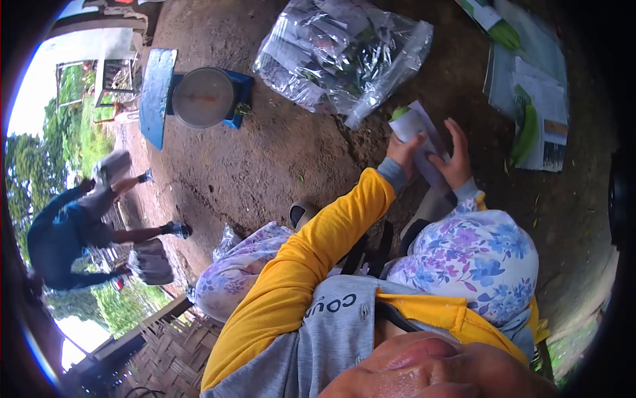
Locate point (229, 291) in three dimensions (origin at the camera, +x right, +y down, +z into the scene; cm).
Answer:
(-16.5, 17.6, 33.7)

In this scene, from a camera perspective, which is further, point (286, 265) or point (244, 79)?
point (244, 79)

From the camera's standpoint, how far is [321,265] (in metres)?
0.326

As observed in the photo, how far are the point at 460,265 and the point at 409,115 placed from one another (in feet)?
0.987

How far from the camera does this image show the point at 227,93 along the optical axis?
0.543 meters

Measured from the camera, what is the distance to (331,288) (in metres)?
0.238

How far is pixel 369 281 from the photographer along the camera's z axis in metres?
0.233

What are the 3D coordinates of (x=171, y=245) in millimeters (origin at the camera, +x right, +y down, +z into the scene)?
(-1390, 436, 1569)

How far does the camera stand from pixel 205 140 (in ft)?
2.455

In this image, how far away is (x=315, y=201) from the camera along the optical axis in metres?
0.660

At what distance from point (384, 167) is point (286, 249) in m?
0.228

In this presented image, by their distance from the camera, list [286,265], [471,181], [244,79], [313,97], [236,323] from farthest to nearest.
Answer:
[244,79], [313,97], [471,181], [286,265], [236,323]

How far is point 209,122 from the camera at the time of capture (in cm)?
57.2

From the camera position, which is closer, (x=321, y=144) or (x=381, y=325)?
(x=381, y=325)

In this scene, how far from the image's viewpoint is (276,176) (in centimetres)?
67.6

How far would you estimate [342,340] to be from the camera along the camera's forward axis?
0.519 feet

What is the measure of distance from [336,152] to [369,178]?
22.1cm

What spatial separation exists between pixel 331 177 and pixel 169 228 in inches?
44.13

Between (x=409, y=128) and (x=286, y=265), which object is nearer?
(x=286, y=265)

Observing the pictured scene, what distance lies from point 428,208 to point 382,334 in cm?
39.3

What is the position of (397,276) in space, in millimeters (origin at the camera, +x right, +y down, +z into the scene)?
(137, 126, 303)

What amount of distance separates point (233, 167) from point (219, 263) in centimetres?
44.8

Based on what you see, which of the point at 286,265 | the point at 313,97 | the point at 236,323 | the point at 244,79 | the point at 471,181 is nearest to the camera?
the point at 236,323
